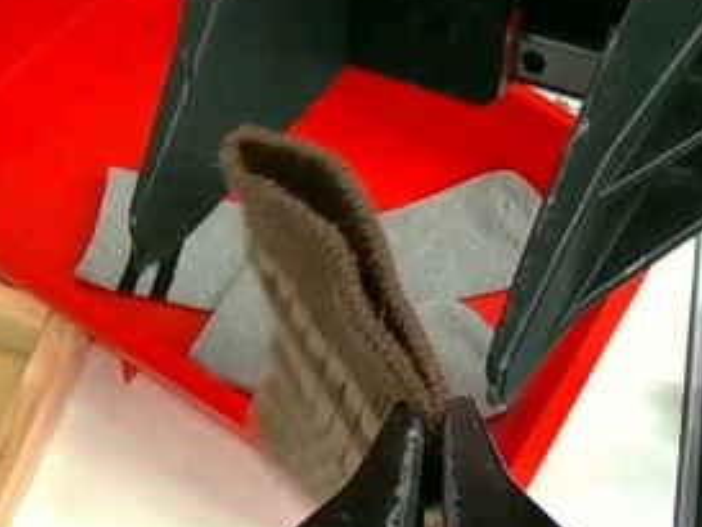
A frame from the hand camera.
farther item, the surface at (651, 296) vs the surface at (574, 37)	The surface at (651, 296)
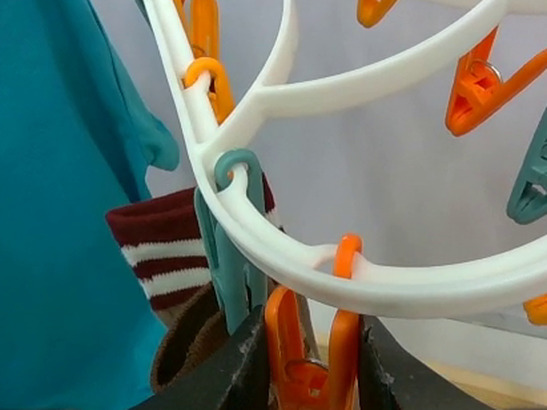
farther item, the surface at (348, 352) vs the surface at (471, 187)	The surface at (471, 187)
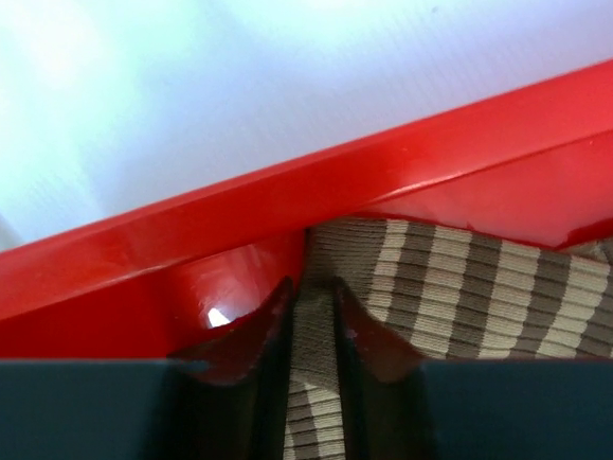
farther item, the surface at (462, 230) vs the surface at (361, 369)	The surface at (462, 230)
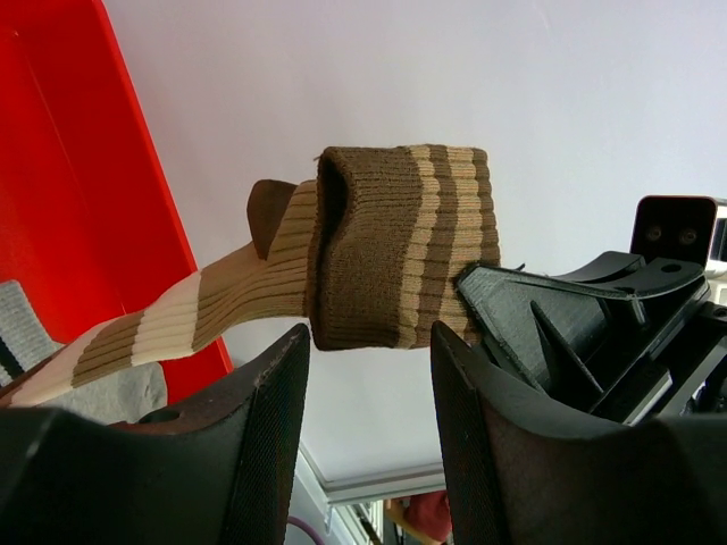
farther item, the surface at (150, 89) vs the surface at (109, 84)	The surface at (150, 89)
